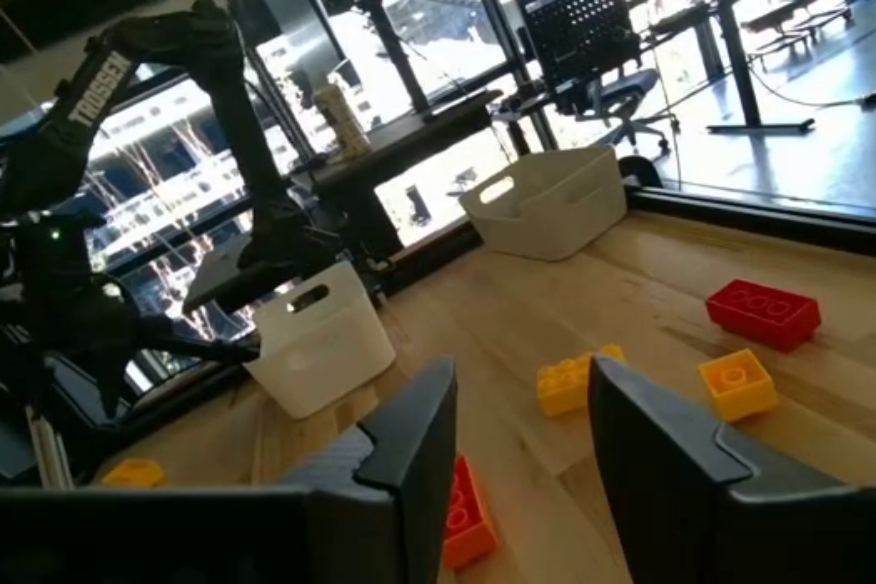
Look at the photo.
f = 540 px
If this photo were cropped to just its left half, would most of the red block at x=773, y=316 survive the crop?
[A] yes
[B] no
B
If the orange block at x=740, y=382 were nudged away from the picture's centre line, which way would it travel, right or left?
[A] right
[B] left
A
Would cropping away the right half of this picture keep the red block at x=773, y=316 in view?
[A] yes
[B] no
B
